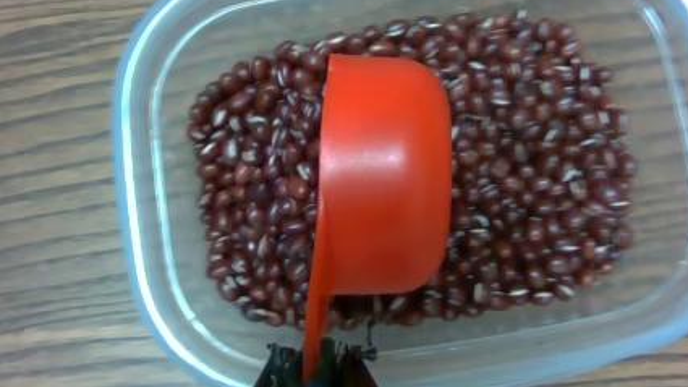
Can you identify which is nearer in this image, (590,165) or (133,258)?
(133,258)

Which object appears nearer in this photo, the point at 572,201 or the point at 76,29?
the point at 572,201

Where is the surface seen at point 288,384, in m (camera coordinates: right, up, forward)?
(-0.008, -0.028, 0.077)

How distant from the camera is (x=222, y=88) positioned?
0.16 meters

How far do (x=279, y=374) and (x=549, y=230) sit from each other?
10.7 cm

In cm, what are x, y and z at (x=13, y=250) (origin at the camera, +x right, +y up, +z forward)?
(-12.5, -2.1, 19.5)

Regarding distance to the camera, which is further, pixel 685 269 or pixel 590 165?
pixel 590 165

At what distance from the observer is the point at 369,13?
0.16 meters

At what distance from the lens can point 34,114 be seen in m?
0.20

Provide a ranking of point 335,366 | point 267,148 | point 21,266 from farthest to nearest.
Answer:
point 21,266, point 267,148, point 335,366

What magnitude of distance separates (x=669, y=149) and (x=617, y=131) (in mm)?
64

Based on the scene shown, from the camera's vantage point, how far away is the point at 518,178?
0.515 feet

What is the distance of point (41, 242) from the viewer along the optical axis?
0.643 ft

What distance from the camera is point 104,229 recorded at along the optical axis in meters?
0.20

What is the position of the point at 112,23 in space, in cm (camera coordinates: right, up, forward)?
(-9.2, 6.8, 20.5)

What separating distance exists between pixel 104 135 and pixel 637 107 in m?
0.21

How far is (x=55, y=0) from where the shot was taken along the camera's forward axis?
205mm

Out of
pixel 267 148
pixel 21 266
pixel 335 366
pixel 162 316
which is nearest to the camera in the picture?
pixel 335 366

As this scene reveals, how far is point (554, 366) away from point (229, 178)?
10.0 cm

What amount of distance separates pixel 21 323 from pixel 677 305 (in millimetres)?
213

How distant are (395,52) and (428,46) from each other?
0.033ft

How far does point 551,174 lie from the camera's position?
0.16m

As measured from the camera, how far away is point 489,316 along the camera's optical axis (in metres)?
0.16
